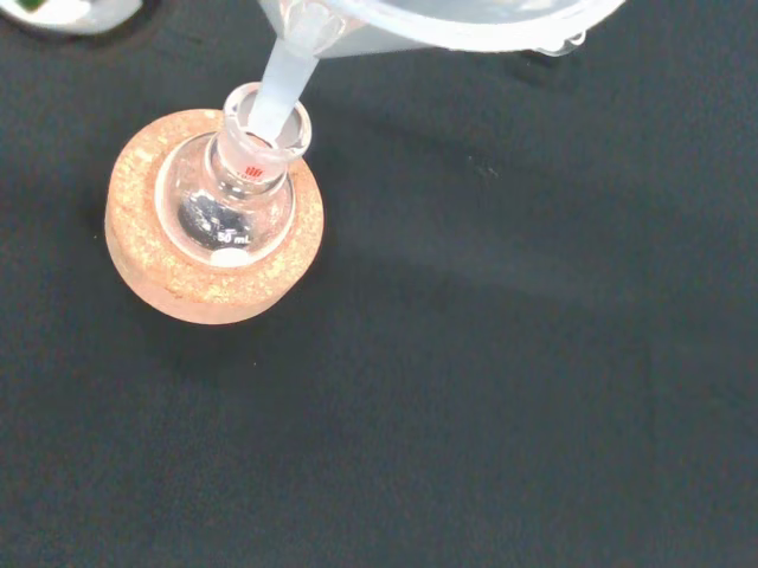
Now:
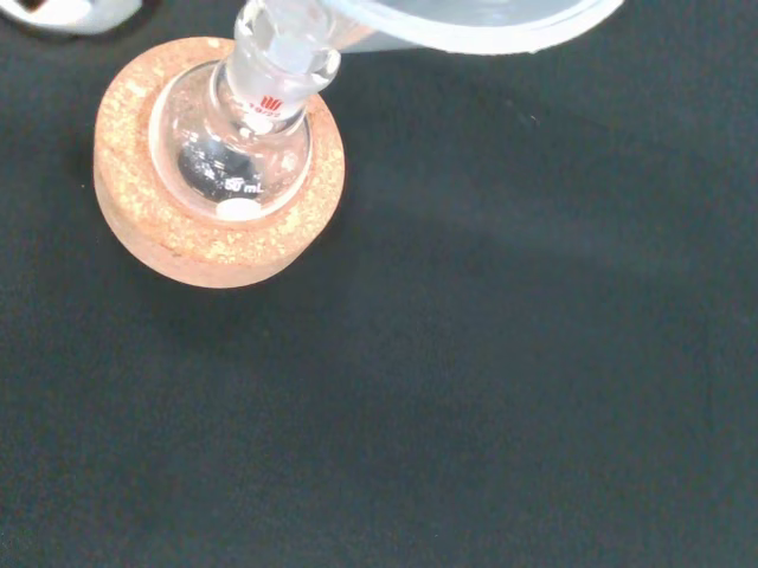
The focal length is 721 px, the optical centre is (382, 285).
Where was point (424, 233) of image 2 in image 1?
[395, 274]
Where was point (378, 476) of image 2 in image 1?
[354, 490]
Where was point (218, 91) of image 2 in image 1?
[212, 161]
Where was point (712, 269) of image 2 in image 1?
[654, 303]
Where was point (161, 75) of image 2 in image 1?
[165, 143]
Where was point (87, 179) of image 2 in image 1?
[98, 230]
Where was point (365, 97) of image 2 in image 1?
[342, 154]
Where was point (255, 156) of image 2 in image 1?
[245, 212]
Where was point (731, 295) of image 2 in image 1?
[671, 326]
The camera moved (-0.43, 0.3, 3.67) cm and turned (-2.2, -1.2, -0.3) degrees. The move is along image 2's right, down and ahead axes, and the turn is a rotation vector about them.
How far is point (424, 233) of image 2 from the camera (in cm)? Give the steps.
In image 1: (395, 274)
Lens distortion: small
Without the rotation = (395, 274) rotated by (2.2, 1.2, 0.3) degrees = (410, 246)
Shift in x = 410 − 424 = -14 px
Pixels from centre = 410 − 382 = 28 px
Depth = (focal length × move right − pixels from centre × move ahead) ÷ shift = (721 × (-0.43) − 28 × 3.67) ÷ (-14) = (-310.03 − 102.76) ÷ (-14) = -412.79 ÷ (-14) = 29.5 cm
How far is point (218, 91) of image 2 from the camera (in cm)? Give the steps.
In image 1: (212, 161)
Lens distortion: small
Without the rotation = (212, 161) rotated by (2.2, 1.2, 0.3) degrees = (227, 132)
Shift in y = 132 − 91 = 41 px
Pixels from centre = 132 − 285 = -153 px
Depth = (focal length × move down − pixels from centre × move ahead) ÷ shift = (721 × 0.3 − (-153) × 3.67) ÷ 41 = (216.3 − (-561.51)) ÷ 41 = 777.81 ÷ 41 = 19.0 cm
